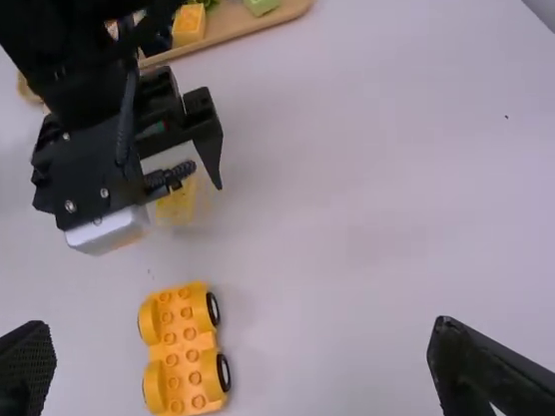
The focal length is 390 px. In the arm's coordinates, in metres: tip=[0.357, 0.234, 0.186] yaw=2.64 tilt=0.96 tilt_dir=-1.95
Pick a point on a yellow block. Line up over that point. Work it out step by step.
Yellow block: pixel (190, 27)
Spot straight below the gripper: (294, 387)
Error right in the image ≈ -0.091 m
Error up in the image ≈ 0.374 m
Image right, in the arm's axes = (cos(yaw), sin(yaw)) = (cos(2.64), sin(2.64)) = (-0.877, 0.481)
Image up, in the arm's axes = (-sin(yaw), cos(yaw)) = (-0.481, -0.877)
Move = error right · image right + error up · image up = -0.091 · (-0.877, 0.481) + 0.374 · (-0.481, -0.877) = (-0.100, -0.372) m
Target = tip + move = (0.357, 0.234) + (-0.100, -0.372) = (0.257, -0.138) m
Length of the move = √((-0.100)² + (-0.372)²) = 0.385 m
Lined up before the move (within 0.02 m)? 0.385 ≥ 0.02, so no
